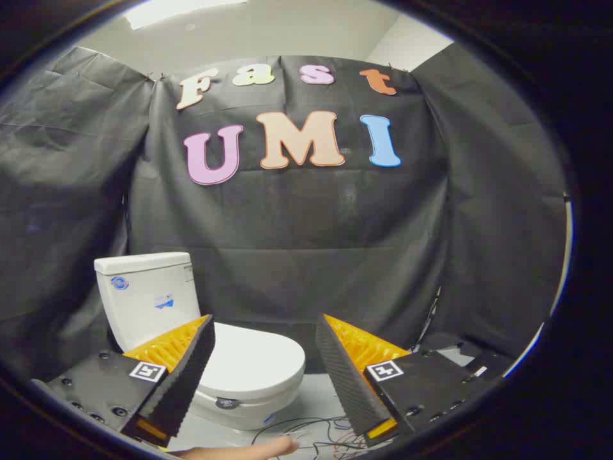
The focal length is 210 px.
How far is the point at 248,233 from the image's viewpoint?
2.695 ft

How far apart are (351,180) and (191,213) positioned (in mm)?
705

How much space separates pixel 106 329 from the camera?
1.250 feet

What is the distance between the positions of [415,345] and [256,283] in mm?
890

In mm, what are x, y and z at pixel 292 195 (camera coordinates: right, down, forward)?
(-54, -160, 824)

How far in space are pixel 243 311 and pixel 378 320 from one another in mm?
587

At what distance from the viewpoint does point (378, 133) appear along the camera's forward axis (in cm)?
82.4

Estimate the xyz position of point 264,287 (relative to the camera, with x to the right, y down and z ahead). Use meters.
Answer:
(-0.165, 0.269, 0.806)

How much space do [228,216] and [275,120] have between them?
0.525 meters

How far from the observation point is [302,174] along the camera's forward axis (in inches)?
32.27

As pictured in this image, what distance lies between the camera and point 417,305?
81.2 cm

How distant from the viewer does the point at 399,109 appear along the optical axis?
838 mm

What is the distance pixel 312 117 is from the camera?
0.794 metres

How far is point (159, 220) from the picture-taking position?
80.1 cm
